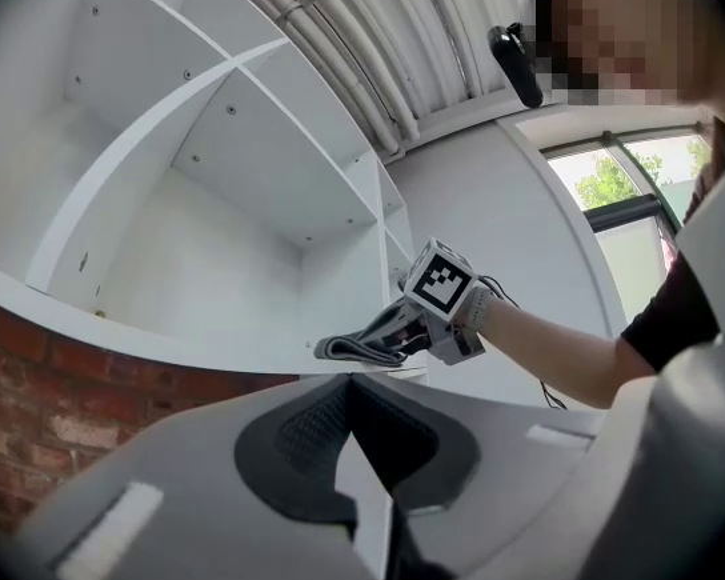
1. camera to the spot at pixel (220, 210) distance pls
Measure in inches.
~13.8in
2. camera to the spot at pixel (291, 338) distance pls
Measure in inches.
~18.6in
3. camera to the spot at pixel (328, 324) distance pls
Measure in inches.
~17.1in
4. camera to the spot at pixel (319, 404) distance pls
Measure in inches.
~3.0in
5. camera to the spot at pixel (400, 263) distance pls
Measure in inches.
~25.5in
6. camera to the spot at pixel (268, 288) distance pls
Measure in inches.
~17.4in
